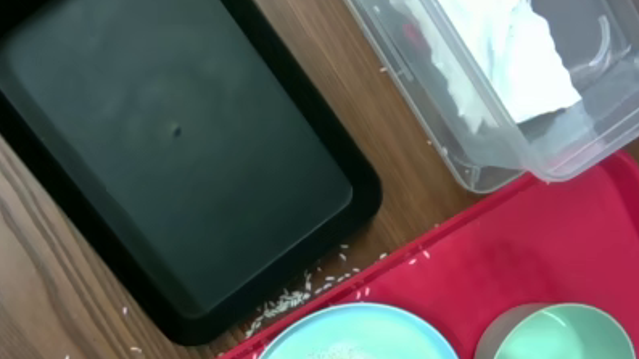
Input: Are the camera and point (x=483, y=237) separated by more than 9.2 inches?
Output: Yes.
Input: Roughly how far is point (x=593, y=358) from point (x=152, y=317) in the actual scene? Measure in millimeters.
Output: 358 millimeters
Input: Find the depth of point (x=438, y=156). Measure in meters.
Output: The depth is 0.432 meters.
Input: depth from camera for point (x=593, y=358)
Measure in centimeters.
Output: The camera is 43.9 centimeters from point (x=593, y=358).
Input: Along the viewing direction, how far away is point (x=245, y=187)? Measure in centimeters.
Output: 40.2 centimeters.
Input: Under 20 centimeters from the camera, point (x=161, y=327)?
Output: No.
